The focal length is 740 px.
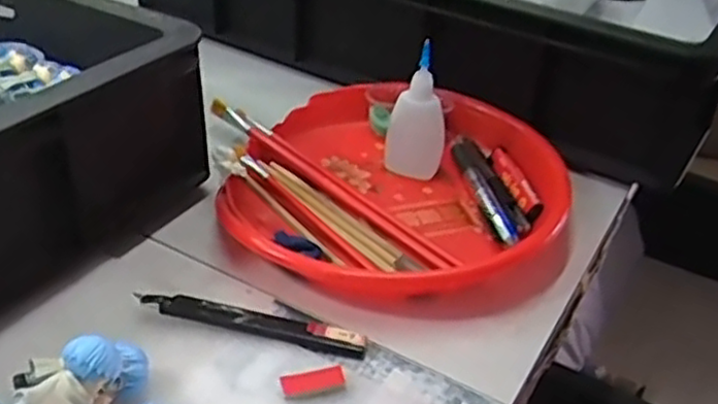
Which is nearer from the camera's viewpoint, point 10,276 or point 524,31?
point 10,276

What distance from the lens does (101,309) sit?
43.8cm

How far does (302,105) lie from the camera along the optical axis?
623 millimetres

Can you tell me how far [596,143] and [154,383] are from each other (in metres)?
0.482

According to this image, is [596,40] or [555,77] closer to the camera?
[596,40]

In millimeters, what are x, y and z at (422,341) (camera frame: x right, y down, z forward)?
(38, 84, 442)

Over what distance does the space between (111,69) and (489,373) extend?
0.285 meters

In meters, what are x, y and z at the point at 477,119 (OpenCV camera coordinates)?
(0.098, -0.069, 0.613)

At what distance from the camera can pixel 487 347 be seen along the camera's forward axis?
44.2cm

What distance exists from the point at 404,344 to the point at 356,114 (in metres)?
0.249

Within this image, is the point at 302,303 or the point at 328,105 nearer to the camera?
the point at 302,303

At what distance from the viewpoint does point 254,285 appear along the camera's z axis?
0.474 m

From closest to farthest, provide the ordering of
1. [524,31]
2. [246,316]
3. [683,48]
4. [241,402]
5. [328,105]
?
[241,402], [246,316], [683,48], [524,31], [328,105]

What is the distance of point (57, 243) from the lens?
44.7 cm

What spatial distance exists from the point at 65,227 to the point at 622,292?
0.584 metres

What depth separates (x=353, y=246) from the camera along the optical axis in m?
0.499

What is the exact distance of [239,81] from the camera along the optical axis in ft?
2.267

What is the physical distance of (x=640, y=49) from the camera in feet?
1.715

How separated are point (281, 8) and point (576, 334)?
435 mm

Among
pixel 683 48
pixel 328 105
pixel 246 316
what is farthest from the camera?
pixel 328 105

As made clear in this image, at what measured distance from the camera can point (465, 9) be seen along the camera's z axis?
0.574 m

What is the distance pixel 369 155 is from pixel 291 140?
6.4 cm

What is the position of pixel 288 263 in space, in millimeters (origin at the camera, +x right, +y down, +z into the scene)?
(-44, 38, 458)
